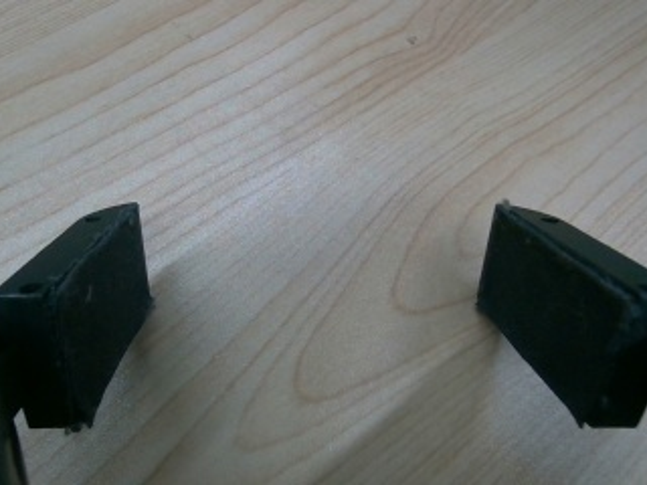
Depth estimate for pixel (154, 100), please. I'd estimate 12.3 cm.
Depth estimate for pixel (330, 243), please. I'd estimate 11.0 cm.
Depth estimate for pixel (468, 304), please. I'd estimate 10.8 cm.
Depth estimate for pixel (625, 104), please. I'd estimate 13.8 cm.
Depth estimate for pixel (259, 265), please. I'd estimate 10.6 cm.
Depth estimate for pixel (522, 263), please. I'd estimate 8.5 cm.
